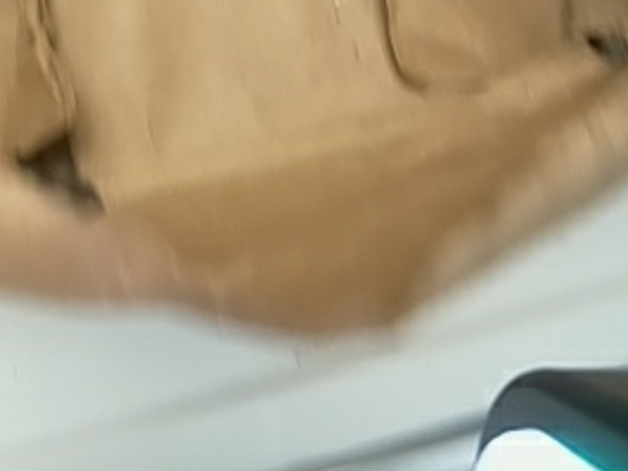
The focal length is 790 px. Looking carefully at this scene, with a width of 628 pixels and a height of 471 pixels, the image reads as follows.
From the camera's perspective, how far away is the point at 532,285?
269mm

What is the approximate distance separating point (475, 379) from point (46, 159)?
6.01 inches

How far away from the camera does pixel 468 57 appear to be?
9.80 inches

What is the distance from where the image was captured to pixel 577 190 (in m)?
0.130

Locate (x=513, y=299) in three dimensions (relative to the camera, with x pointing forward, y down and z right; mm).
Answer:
(268, 20, 64)

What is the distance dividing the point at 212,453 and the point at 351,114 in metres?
0.114

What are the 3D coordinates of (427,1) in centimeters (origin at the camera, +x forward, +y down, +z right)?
(24.5, -7.2, 3.6)

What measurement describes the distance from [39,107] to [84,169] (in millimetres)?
23

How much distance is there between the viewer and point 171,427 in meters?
0.247

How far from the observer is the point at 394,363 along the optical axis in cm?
26.1

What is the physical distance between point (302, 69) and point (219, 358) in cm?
9.4

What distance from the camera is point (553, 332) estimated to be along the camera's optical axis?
0.889ft

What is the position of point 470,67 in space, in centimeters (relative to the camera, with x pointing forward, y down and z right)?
(24.9, -5.2, 4.8)

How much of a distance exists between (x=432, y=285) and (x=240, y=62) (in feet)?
0.430

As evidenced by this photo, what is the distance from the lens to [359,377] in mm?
259

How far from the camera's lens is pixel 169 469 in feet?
0.814

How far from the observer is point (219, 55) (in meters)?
0.233
